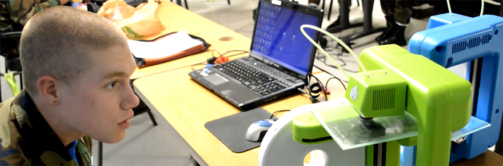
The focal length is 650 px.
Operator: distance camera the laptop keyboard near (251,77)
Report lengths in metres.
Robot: The camera is 2.2 metres from the laptop keyboard near (251,77).
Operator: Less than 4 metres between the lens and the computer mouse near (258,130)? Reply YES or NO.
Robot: YES
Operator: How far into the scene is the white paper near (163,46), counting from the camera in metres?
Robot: Around 2.6 metres.
